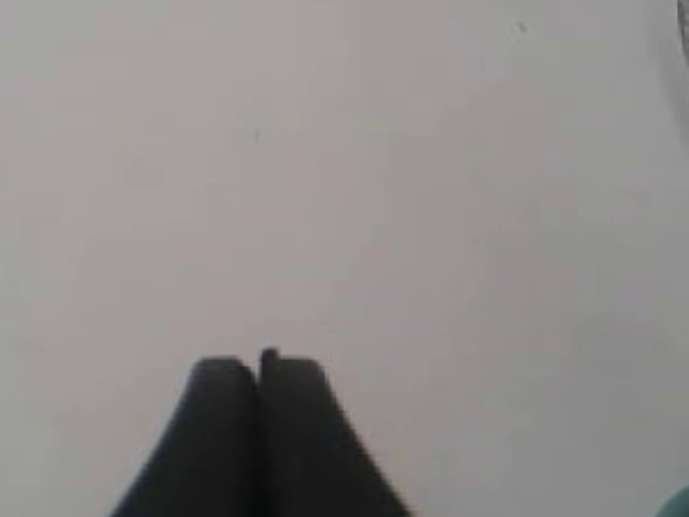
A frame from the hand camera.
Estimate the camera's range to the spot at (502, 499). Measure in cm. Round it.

28 cm

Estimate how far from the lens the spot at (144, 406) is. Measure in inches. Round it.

11 in

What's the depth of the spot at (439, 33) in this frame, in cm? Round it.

41 cm

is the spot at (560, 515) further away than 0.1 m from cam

yep

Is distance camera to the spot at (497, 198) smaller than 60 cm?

yep

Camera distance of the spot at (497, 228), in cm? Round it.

34 cm

